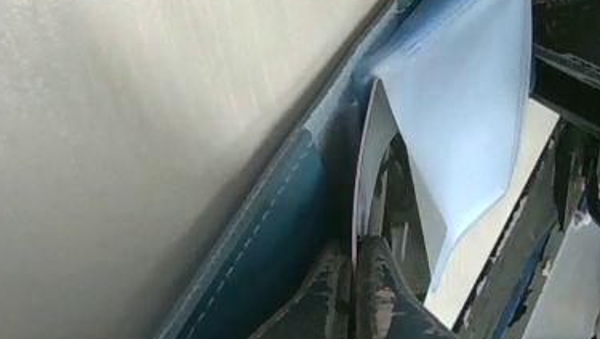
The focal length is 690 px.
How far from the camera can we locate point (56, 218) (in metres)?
0.092

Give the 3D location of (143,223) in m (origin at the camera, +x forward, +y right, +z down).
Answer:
(0.106, -0.023, 0.008)

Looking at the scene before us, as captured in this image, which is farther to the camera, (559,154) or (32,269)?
(559,154)

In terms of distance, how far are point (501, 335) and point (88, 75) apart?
301 mm

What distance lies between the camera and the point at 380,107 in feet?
0.479

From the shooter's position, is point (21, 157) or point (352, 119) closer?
point (21, 157)

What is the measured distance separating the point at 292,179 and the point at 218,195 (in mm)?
16

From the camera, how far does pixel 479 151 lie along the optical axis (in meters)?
0.199

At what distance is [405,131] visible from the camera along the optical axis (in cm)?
16.2

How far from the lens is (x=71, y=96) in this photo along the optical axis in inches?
3.50

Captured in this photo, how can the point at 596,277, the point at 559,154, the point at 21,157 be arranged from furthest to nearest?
1. the point at 596,277
2. the point at 559,154
3. the point at 21,157

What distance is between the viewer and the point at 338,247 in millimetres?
133

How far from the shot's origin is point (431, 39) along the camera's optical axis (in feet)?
0.500

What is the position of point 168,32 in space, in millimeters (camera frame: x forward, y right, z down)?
(100, -18, -20)

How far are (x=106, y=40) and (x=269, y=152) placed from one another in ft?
0.150

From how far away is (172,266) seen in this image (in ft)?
0.375

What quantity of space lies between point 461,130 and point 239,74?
86 millimetres

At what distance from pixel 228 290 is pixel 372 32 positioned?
0.203 ft

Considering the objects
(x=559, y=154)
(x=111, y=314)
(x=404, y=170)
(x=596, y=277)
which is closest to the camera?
(x=111, y=314)

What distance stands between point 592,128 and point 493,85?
58 millimetres

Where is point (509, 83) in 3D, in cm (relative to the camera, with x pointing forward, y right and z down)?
(19.3, 6.0, -2.5)

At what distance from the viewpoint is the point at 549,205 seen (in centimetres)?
38.4

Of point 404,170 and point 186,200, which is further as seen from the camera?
point 404,170
